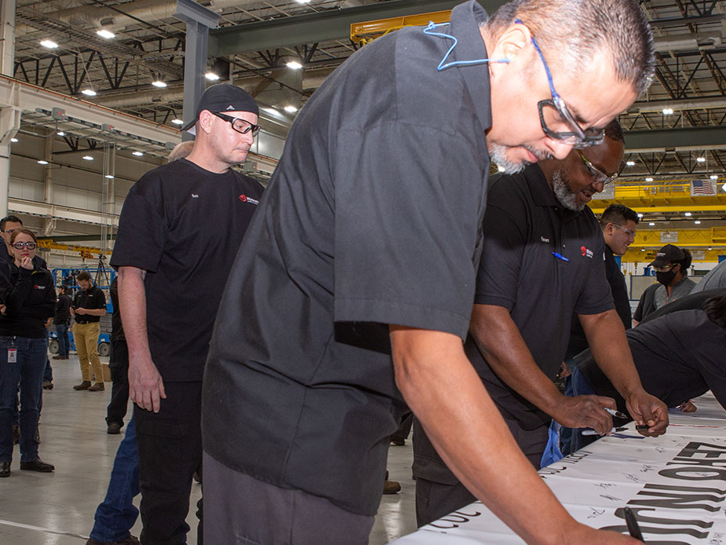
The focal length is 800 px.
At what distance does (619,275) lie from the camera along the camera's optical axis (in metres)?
4.41

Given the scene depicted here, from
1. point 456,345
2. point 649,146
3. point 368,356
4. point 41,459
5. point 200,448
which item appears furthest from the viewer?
point 649,146

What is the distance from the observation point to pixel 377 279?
2.73 ft

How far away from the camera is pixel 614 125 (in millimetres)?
2159

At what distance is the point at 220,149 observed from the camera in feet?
8.04

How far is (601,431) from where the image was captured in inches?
75.7

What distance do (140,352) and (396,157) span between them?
1649 millimetres

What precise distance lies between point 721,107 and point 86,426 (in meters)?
16.6

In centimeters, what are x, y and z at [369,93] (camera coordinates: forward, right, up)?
(90, 1, 20)

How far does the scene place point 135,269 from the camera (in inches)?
92.4

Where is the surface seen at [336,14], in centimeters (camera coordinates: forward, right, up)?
(969, -31, 308)

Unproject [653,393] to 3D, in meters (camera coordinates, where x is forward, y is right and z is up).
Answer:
(2.89, 1.06, -0.44)

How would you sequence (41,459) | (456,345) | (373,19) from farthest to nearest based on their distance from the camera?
(373,19), (41,459), (456,345)

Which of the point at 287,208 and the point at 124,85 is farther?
the point at 124,85

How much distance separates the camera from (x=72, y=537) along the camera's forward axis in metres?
3.47

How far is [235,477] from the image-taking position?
1.11 m

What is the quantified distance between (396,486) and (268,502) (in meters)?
3.41

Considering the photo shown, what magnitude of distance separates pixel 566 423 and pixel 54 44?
13683 mm

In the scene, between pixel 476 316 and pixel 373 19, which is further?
pixel 373 19

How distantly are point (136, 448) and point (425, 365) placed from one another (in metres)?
2.44

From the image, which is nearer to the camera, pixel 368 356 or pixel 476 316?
pixel 368 356

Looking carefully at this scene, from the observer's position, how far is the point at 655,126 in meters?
21.4

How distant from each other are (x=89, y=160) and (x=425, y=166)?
2460cm
